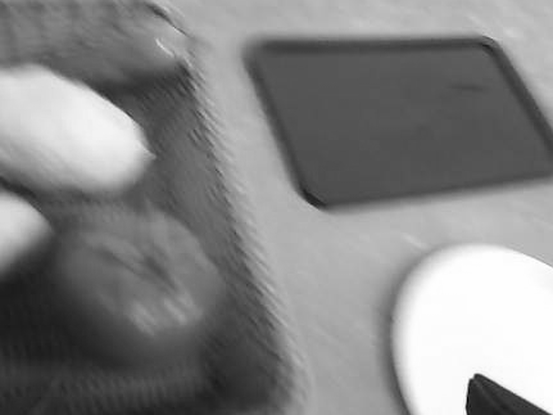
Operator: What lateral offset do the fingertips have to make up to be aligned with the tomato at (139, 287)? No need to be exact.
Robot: left: 6 cm
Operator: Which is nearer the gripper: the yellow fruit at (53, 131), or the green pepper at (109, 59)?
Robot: the yellow fruit
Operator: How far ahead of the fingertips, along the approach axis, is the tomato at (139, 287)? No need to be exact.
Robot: 14 cm
